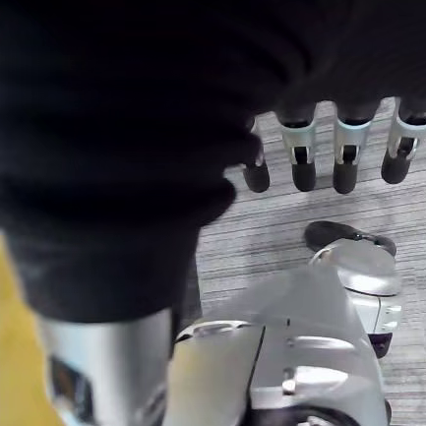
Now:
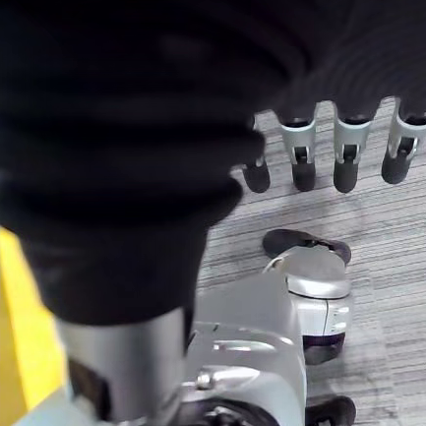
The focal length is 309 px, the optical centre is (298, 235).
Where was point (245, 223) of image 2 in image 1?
[287, 213]
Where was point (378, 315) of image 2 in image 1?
[421, 316]
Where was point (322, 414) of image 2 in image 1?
hidden
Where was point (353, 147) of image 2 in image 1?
on the gripper
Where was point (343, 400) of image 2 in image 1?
hidden
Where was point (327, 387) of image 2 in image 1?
hidden
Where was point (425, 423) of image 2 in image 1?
out of view
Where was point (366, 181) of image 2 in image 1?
[417, 175]
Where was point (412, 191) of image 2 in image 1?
out of view
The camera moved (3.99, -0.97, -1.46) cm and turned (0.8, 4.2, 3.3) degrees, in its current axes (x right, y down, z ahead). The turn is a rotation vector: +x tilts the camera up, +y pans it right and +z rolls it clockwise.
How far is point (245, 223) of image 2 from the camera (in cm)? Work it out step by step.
Match in image 1: (287, 213)
Lens distortion: small
With the camera's turn undone = (287, 213) rotated by (-0.8, -4.2, -3.3) degrees = (263, 219)
Shift in x = 263 - 245 = 18 px
Pixels from centre = 263 - 298 = -35 px
Depth = (focal length × move right - pixels from centre × move ahead) / shift = (309 × 3.99 - (-35) × (-1.46)) / 18 = (1232.91 - 51.1) / 18 = 1181.81 / 18 = 65.7 cm
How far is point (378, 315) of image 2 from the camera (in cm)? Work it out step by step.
Match in image 1: (421, 316)
Lens distortion: small
With the camera's turn undone = (421, 316) rotated by (-0.8, -4.2, -3.3) degrees = (400, 312)
Shift in x = 400 - 378 = 22 px
Pixels from centre = 400 - 298 = 102 px
Depth = (focal length × move right - pixels from centre × move ahead) / shift = (309 × 3.99 - 102 × (-1.46)) / 22 = (1232.91 - (-148.92)) / 22 = 1381.83 / 22 = 62.8 cm
